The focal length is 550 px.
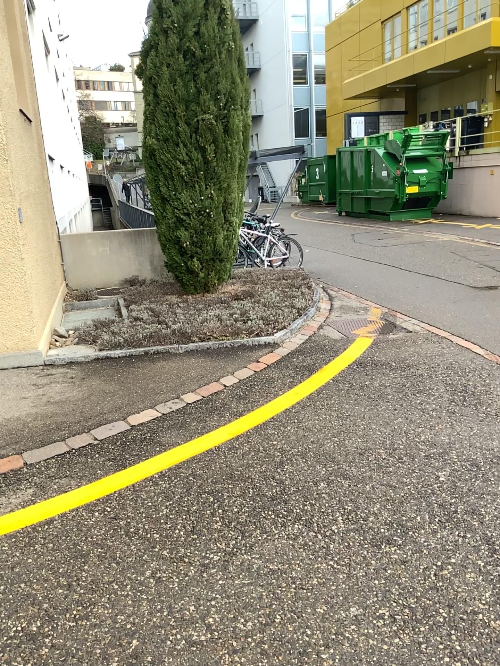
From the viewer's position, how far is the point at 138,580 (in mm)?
2207

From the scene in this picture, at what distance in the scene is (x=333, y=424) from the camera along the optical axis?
11.7 feet

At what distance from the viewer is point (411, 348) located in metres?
4.95

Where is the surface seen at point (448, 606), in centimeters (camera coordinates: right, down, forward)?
(73, 103, 203)

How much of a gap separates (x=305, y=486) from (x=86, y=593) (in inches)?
46.5

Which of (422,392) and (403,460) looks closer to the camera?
(403,460)

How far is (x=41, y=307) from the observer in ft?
15.9

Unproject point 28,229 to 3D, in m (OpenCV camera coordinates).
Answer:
(-1.84, -0.81, 4.61)

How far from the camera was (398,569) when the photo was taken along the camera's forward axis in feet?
7.28

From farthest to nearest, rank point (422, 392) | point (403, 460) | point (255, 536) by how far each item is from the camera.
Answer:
point (422, 392)
point (403, 460)
point (255, 536)

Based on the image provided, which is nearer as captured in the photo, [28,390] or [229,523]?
[229,523]

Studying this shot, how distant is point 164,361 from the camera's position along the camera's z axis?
15.7 ft

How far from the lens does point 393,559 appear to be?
2277mm

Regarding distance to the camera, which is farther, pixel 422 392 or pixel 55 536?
pixel 422 392

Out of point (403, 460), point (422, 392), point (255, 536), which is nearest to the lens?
point (255, 536)

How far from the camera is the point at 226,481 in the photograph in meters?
2.93

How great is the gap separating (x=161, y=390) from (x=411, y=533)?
2.27m

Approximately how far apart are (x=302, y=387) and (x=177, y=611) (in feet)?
7.55

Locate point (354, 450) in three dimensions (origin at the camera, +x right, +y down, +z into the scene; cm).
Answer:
(61, 72, 321)

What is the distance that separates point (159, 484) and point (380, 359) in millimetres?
2452

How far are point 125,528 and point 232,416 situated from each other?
132 centimetres

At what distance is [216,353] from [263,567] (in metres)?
2.78

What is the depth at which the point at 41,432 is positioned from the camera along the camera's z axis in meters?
3.55
